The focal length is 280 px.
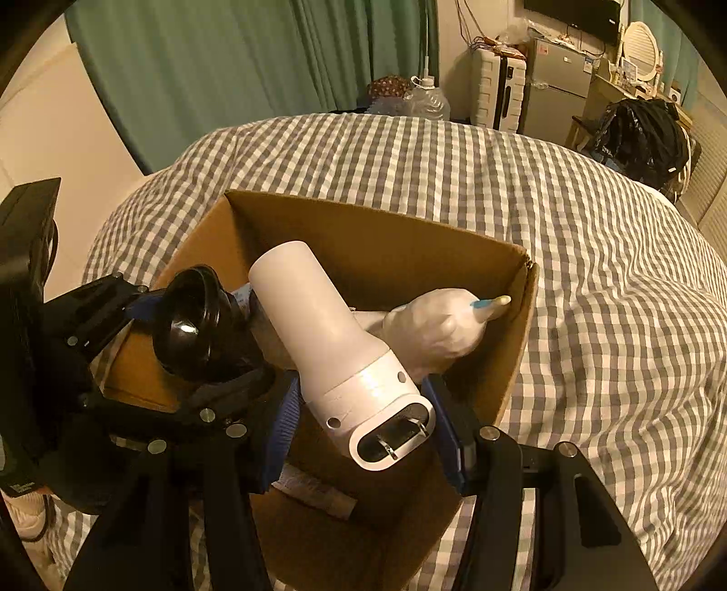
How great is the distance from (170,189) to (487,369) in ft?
1.17

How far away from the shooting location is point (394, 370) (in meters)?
0.10

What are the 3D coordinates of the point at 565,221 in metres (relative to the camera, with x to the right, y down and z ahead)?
(0.211, -0.088, 0.227)

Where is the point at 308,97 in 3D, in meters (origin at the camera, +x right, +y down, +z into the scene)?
(-0.392, -1.504, 1.594)

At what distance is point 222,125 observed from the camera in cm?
88.7

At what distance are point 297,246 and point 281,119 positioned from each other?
34.7 centimetres

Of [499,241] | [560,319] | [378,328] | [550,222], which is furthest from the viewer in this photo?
[550,222]

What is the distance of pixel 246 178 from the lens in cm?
27.7

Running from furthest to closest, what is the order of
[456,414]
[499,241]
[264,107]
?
[264,107] > [499,241] > [456,414]

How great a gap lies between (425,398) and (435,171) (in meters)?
0.27

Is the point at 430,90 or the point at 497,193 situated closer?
the point at 497,193

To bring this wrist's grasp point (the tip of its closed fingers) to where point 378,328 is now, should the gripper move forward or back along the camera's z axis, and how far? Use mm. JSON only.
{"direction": "forward", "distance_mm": 41}

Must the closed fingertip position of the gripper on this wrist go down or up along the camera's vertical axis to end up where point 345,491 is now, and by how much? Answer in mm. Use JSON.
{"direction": "down", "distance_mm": 100}

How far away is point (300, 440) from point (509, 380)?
0.17 metres

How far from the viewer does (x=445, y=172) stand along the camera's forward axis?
279 mm

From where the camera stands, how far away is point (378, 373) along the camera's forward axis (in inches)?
3.92

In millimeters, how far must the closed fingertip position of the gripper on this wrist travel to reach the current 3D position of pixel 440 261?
77

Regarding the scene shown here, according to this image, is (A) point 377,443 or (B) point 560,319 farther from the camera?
(B) point 560,319

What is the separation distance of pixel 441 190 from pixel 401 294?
14.5 cm

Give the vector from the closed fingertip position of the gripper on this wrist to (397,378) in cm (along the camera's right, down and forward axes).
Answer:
(1.2, -1.0, -2.8)

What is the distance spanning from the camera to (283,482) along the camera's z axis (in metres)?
0.17

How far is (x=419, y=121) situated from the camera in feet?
1.08

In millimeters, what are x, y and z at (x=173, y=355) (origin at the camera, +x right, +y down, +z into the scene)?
(-98, 26, 120)

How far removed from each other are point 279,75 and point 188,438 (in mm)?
1764

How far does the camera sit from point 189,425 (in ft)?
0.30

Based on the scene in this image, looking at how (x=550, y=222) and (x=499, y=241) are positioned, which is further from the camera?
(x=550, y=222)

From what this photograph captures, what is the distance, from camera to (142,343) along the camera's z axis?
0.15 metres
